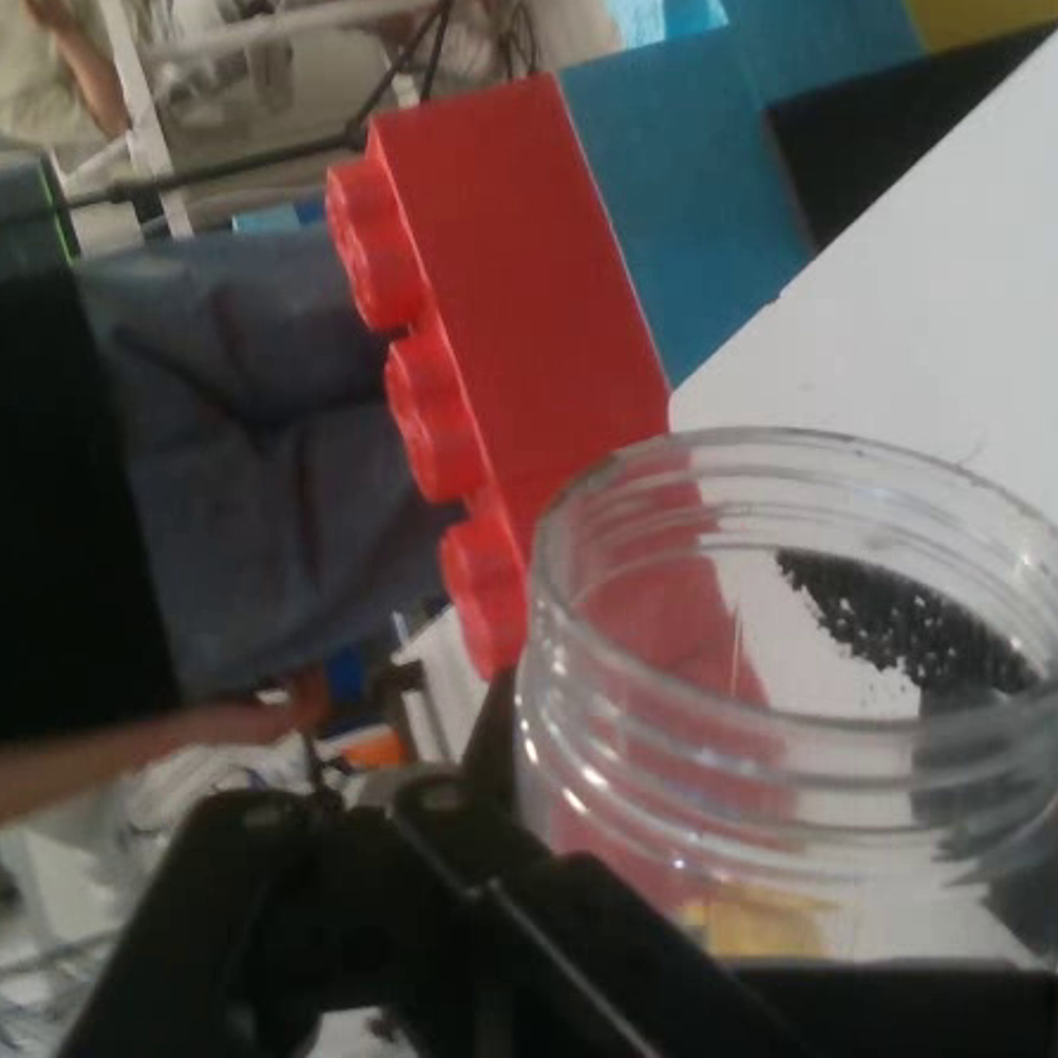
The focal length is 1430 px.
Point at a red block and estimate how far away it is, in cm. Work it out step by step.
Pixel: (470, 228)
Opposite edges: (393, 409), (646, 328)
Size in the image = √((646 - 393)² + (409 - 328)²) = 266 px
Actual size ≈ 19.6 cm
Depth = focal length × actual size / size in the image = 1430 × 19.6 / 266 = 105.4 cm
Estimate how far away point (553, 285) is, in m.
1.042
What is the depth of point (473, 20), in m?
2.576
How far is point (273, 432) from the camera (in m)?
1.189
